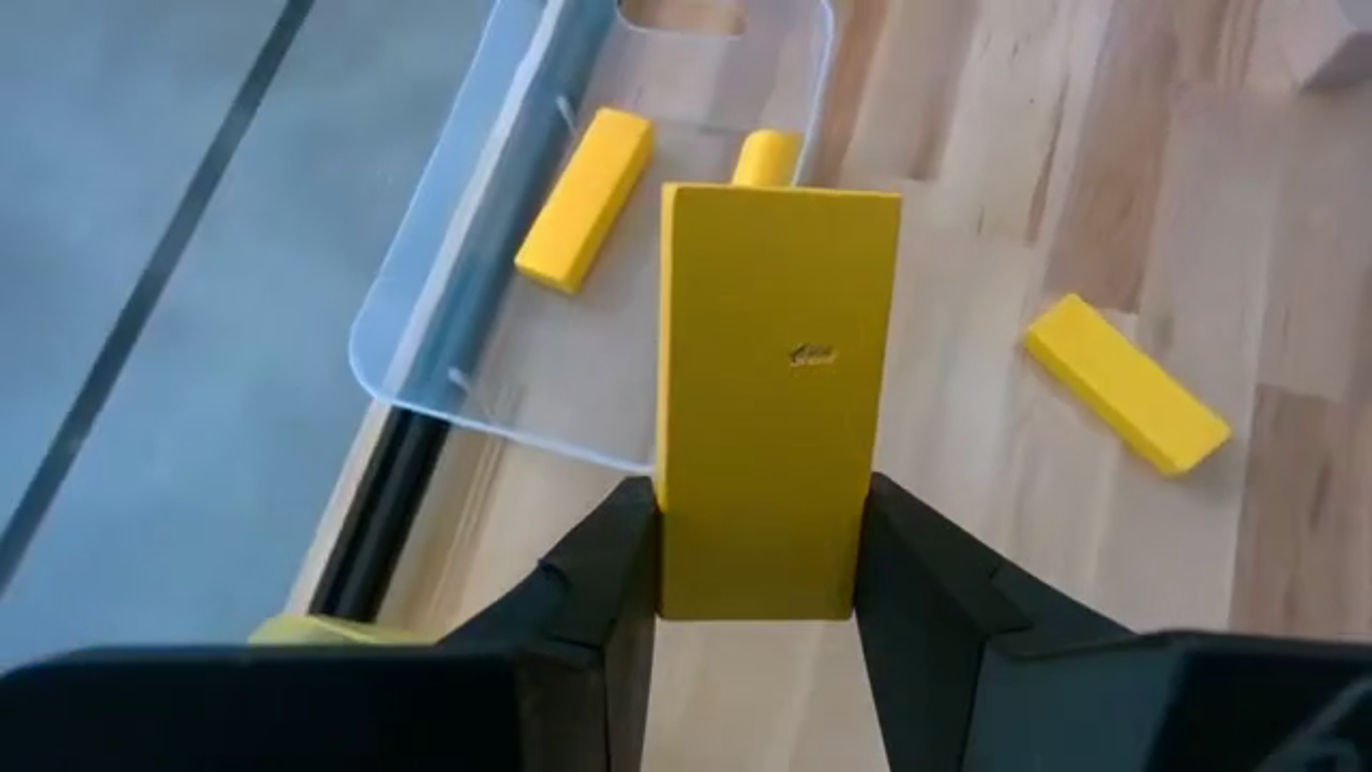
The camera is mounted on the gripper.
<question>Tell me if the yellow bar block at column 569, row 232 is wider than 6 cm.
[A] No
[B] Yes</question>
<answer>[A] No</answer>
